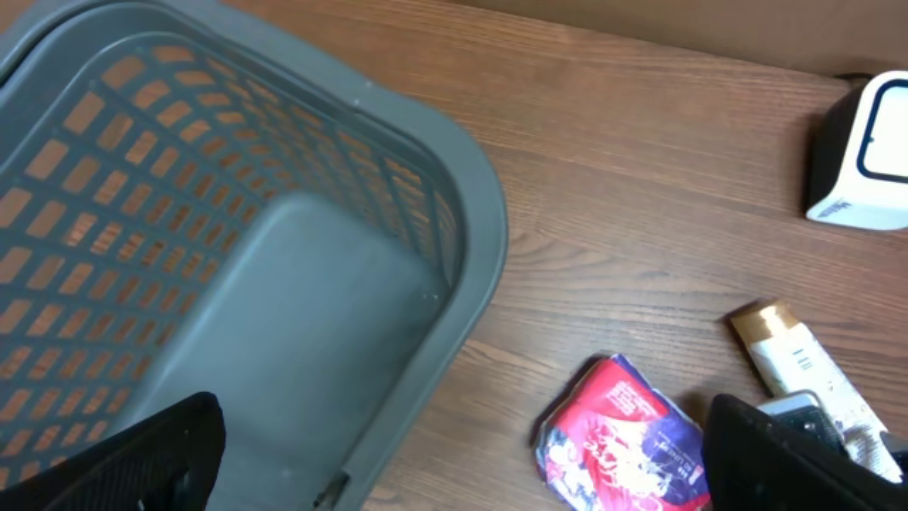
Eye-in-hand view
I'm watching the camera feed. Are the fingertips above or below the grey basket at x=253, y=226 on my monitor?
The fingertips appear below the grey basket at x=253, y=226 in the image.
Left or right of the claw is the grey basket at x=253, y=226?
I'd say left.
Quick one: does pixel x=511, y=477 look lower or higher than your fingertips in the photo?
In the photo, pixel x=511, y=477 appears lower than the fingertips.
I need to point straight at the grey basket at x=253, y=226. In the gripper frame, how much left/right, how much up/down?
Move the gripper 21 centimeters to the left and 11 centimeters down.
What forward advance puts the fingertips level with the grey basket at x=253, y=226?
It's 37 centimeters.
